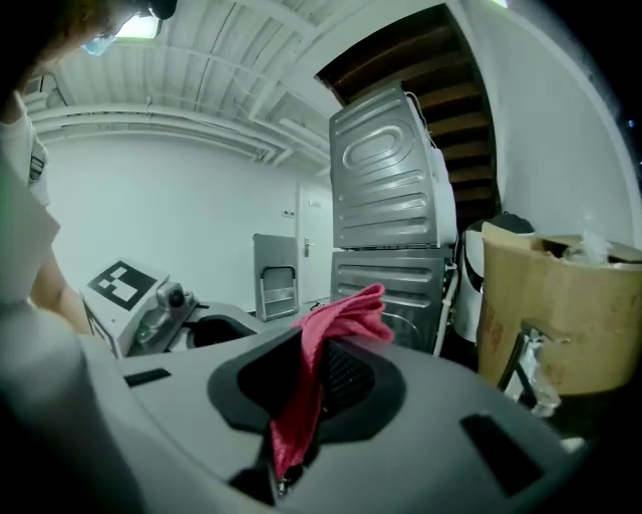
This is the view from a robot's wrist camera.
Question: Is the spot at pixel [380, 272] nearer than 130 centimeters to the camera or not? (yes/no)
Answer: yes

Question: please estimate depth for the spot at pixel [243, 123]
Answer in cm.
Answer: 130.7

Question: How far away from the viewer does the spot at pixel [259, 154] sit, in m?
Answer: 1.793

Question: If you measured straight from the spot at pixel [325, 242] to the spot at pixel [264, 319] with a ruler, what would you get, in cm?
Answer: 170.7

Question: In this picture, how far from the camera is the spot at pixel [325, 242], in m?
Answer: 2.807

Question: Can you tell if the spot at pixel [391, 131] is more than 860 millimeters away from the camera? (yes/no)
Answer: no

